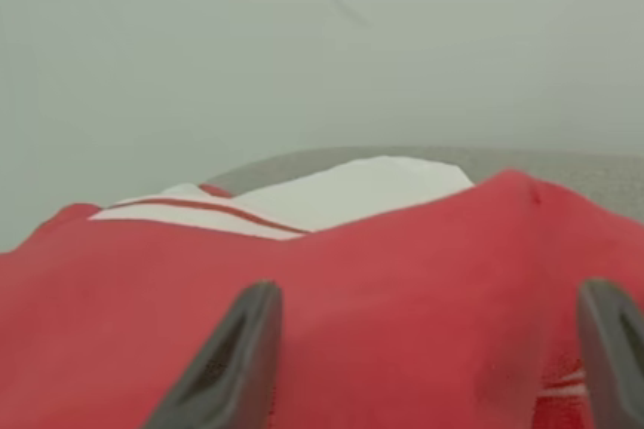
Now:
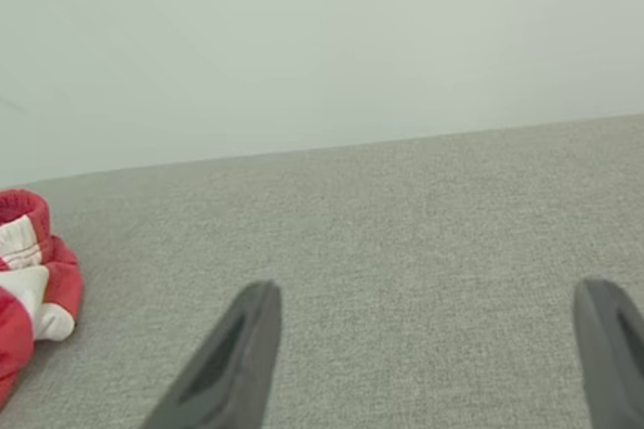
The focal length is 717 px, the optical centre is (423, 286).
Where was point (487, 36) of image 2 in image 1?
out of view
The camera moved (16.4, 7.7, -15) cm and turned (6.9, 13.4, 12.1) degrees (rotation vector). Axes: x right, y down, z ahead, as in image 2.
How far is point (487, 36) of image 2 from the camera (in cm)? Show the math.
In image 1: out of view, so can't triangulate
Depth ≈ 58.6 cm
